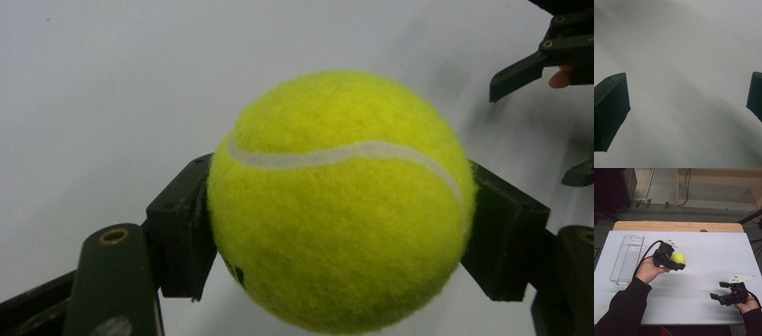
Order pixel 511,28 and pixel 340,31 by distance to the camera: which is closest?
pixel 340,31
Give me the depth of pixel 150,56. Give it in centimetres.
roughly 22.6 centimetres
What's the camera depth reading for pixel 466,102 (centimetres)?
roughly 27.5 centimetres
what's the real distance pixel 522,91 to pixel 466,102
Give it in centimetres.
roughly 6.9 centimetres
